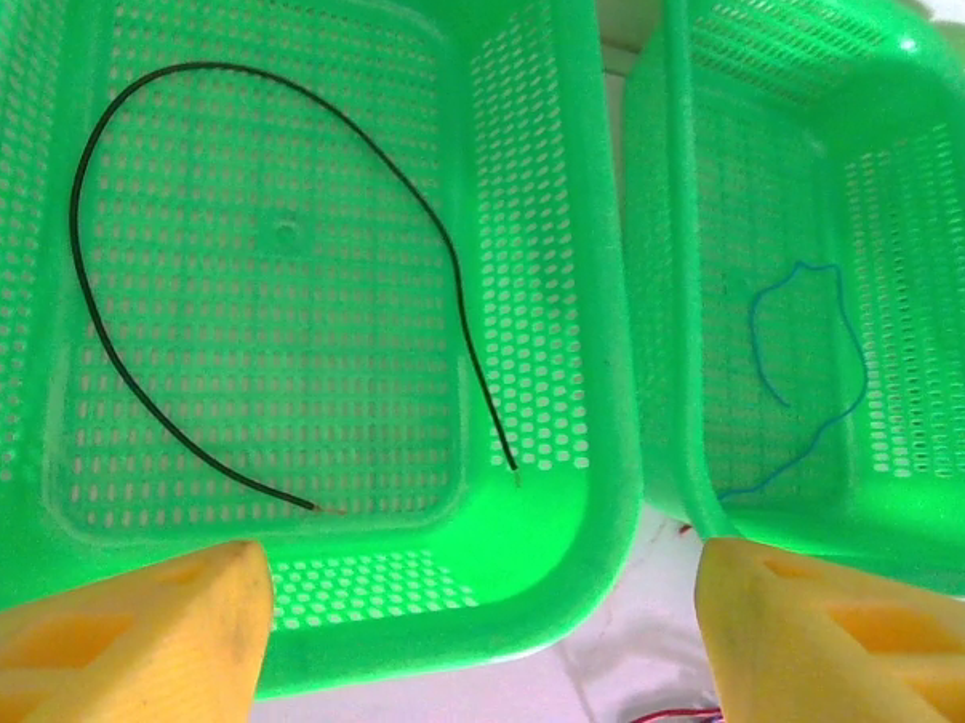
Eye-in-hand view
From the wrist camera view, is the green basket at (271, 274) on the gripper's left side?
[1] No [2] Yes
[2]
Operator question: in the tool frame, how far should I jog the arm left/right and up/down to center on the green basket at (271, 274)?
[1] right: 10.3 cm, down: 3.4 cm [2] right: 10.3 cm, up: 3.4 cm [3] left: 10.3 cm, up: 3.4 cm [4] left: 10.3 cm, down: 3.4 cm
[4]
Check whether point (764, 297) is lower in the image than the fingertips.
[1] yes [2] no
[2]
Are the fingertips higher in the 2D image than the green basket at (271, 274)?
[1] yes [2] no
[2]
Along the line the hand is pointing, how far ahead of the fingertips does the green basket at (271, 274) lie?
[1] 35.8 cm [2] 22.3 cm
[2]
